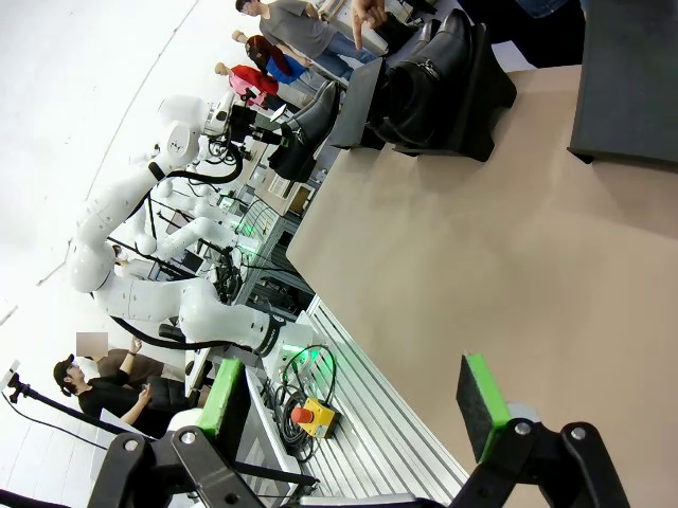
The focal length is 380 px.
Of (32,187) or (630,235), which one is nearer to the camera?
(630,235)

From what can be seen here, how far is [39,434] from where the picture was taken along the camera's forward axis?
1.76 metres

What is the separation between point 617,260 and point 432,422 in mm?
307

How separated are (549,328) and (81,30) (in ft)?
13.15

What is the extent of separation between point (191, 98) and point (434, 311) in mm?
745

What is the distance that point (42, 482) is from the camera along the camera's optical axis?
1.51 m

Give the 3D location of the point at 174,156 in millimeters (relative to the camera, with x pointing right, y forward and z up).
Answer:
(-399, 843, 254)

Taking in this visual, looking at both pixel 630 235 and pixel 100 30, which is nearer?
pixel 630 235

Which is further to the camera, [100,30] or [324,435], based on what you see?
[100,30]

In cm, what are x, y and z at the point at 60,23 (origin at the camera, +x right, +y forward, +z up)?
(-259.5, 236.0, 221.4)

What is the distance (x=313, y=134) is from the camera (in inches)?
34.96

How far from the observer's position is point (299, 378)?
1.06m

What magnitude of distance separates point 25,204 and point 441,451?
3.92m

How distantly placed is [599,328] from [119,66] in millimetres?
3785

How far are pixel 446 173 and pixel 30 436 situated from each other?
8.999 ft

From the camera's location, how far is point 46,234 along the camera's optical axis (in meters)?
2.90

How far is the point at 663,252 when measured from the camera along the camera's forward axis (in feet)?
0.95

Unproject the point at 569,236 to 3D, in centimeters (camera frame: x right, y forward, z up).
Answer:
(27.9, 40.8, 3.0)

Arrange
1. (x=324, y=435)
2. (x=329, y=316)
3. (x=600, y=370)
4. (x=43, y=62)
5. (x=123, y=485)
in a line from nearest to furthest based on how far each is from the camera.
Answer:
(x=123, y=485) < (x=600, y=370) < (x=324, y=435) < (x=329, y=316) < (x=43, y=62)

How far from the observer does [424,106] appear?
57.2 cm

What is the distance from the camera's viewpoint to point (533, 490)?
309 millimetres

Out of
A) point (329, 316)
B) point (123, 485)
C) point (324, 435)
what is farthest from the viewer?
point (329, 316)

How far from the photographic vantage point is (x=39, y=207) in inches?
111.10
